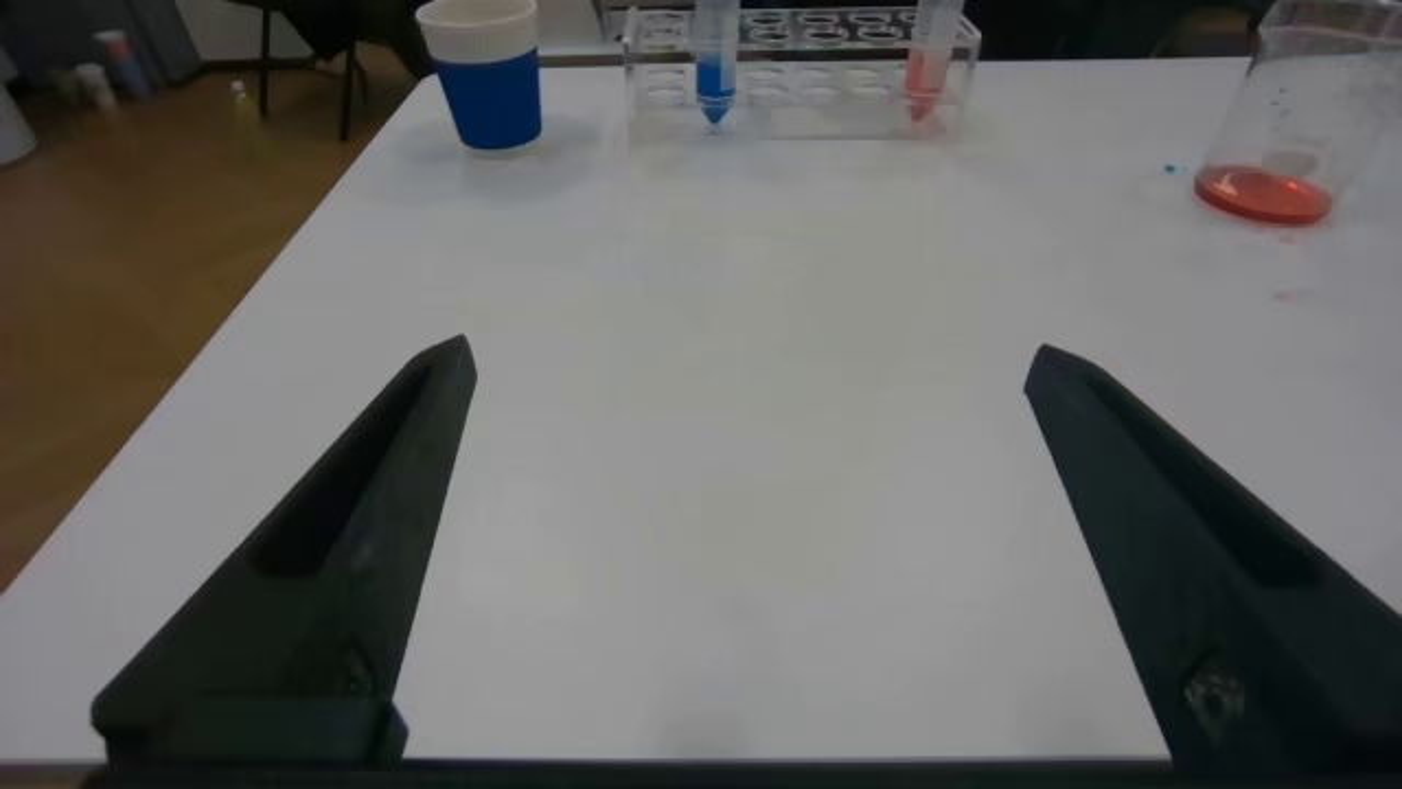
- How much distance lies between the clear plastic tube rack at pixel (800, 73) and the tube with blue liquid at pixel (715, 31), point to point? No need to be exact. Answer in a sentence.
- The distance separating the clear plastic tube rack at pixel (800, 73) and the tube with blue liquid at pixel (715, 31) is roughly 81 millimetres.
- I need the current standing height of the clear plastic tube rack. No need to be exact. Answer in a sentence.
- As it sits, the clear plastic tube rack is 60 millimetres tall.
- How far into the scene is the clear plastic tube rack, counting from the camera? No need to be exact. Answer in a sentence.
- The camera is separated from the clear plastic tube rack by 513 millimetres.
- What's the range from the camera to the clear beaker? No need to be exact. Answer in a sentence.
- The clear beaker appears at a camera distance of 364 millimetres.
